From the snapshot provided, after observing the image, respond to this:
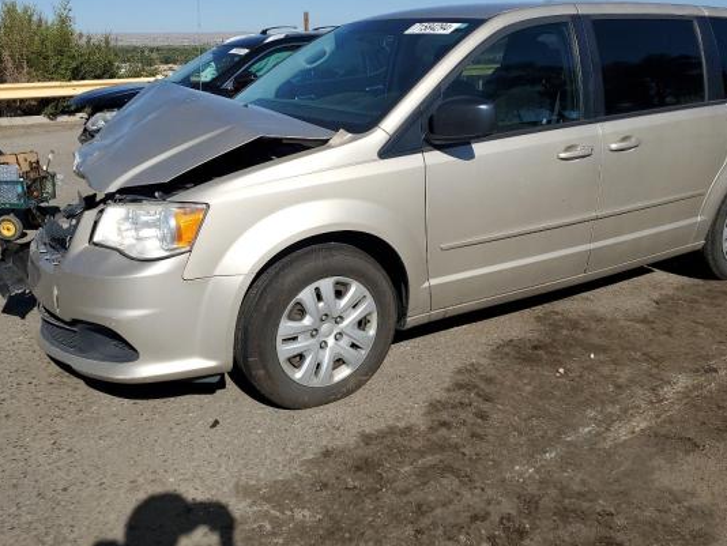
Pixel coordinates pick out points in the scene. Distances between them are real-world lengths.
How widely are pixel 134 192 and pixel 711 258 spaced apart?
3.89 meters

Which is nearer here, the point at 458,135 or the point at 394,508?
the point at 394,508

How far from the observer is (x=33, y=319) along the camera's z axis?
15.1ft

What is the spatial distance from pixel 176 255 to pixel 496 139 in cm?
173

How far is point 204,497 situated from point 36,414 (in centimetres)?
112

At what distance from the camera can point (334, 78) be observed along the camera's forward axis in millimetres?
4192

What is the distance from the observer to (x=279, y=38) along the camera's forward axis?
29.3ft

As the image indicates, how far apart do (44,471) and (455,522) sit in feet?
5.44

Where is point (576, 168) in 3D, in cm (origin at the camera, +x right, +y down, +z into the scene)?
(119, -58, 404)

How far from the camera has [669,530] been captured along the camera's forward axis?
8.70 ft

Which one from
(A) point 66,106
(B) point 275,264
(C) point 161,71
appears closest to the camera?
(B) point 275,264

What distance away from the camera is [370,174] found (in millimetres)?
3397

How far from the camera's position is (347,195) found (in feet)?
11.0

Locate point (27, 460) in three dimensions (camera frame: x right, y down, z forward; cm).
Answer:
(-138, 77, 311)

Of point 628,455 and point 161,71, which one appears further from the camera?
point 161,71

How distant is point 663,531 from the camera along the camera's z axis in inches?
104

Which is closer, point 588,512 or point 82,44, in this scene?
point 588,512

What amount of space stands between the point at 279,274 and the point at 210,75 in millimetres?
6334

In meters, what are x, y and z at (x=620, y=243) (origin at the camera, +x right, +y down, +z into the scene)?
(1.56, -0.18, 4.41)

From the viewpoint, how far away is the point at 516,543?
259cm

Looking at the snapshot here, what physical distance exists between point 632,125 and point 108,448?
3.28 metres

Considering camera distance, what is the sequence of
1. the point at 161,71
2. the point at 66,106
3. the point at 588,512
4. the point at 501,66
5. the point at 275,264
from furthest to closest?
the point at 161,71 > the point at 66,106 > the point at 501,66 > the point at 275,264 > the point at 588,512

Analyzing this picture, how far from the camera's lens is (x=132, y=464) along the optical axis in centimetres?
307
